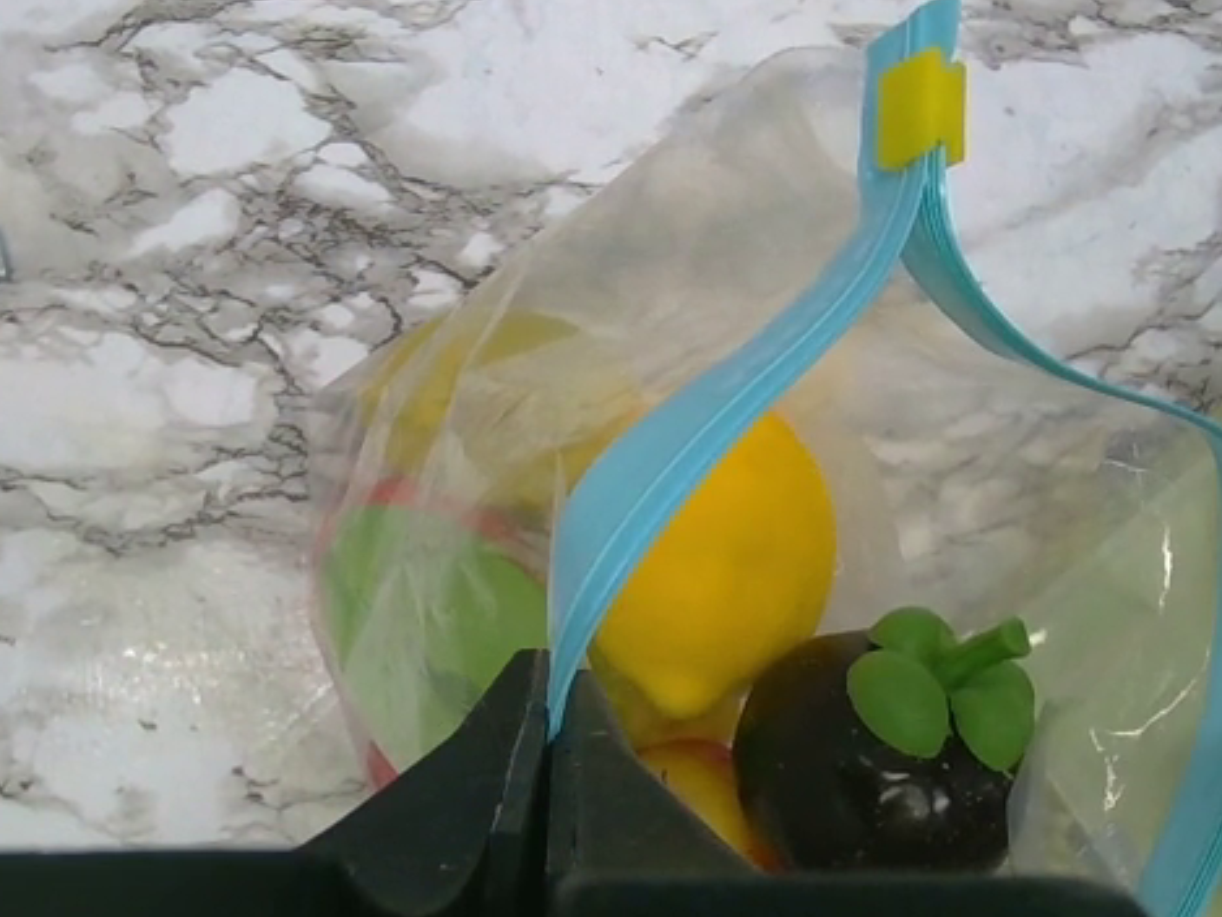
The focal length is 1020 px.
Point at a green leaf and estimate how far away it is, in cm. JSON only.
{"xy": [895, 696], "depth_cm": 20.5}
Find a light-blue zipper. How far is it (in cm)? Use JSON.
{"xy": [652, 467], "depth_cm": 12.2}
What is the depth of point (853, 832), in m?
0.204
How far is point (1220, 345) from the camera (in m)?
0.430
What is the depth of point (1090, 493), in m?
0.402
